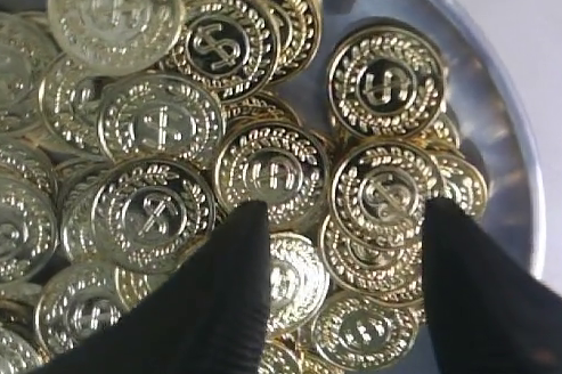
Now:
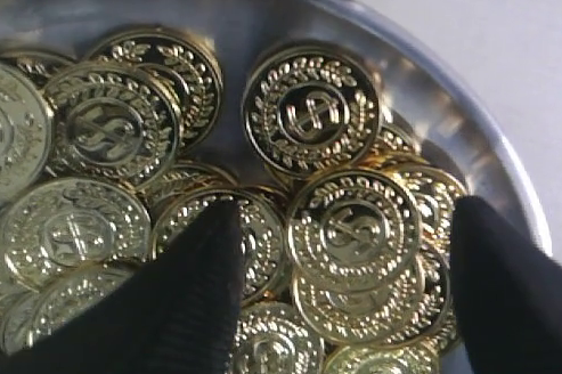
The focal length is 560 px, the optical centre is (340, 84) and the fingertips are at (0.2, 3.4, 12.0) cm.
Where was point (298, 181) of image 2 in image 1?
[354, 139]
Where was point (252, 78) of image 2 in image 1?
[347, 40]
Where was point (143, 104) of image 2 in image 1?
[255, 33]
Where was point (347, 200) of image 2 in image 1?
[391, 166]
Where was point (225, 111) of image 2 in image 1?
[315, 61]
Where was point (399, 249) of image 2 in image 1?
[420, 221]
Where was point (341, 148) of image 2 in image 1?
[399, 122]
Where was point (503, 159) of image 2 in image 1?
[531, 179]
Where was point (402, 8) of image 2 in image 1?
[482, 21]
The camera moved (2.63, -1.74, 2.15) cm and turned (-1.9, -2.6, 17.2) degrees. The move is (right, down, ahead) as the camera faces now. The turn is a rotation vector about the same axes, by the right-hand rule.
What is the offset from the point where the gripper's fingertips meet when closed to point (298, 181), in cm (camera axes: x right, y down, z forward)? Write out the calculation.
In image 1: (354, 139)
Lens distortion: small
Without the rotation = (354, 139) rotated by (1.9, 2.6, -17.2) degrees = (392, 110)
Disparity in x = 392 − 298 = 94 px
Pixels from centre = 392 − 340 = 52 px
Depth = (focal length × move right − pixels from centre × move ahead) / disparity = (560 × 2.63 − 52 × 2.15) / 94 = (1472.8 − 111.8) / 94 = 1361 / 94 = 14.5 cm
Right of the camera = (x − centre x) × depth / focal length = (298 − 340) × 14.5 / 560 = -1.1 cm
Down from the camera = (y − centre y) × depth / focal length = (181 − 84) × 14.5 / 560 = 2.5 cm
Offset = (right, down, depth) − fingertips = (-1.1, 2.5, 14.5) − (0.2, 3.4, 12.0) = (-1.3, -0.9, 2.5) cm
Would the fingertips close on that exact spot? no
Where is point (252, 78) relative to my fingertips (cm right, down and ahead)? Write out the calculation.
In image 1: (347, 40)
Lens distortion: small
Without the rotation = (347, 40) rotated by (1.9, 2.6, -17.2) degrees = (356, 18)
Disparity in x = 356 − 252 = 104 px
Pixels from centre = 356 − 340 = 16 px
Depth = (focal length × move right − pixels from centre × move ahead) / disparity = (560 × 2.63 − 16 × 2.15) / 104 = (1472.8 − 34.4) / 104 = 1438.4 / 104 = 13.8 cm
Right of the camera = (x − centre x) × depth / focal length = (252 − 340) × 13.8 / 560 = -2.2 cm
Down from the camera = (y − centre y) × depth / focal length = (78 − 84) × 13.8 / 560 = -0.1 cm
Offset = (right, down, depth) − fingertips = (-2.2, -0.1, 13.8) − (0.2, 3.4, 12.0) = (-2.4, -3.5, 1.8) cm
Would the fingertips close on that exact spot? no
